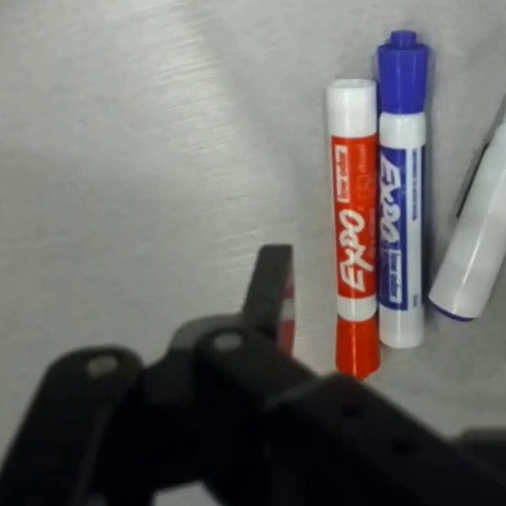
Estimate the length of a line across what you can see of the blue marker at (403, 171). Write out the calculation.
Actual size ≈ 12.2 cm
Opposite edges: (403, 30), (403, 347)
Size in pixels = 347 - 30 = 317 px
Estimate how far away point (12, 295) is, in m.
0.31
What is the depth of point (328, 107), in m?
0.26
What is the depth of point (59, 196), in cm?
29.1
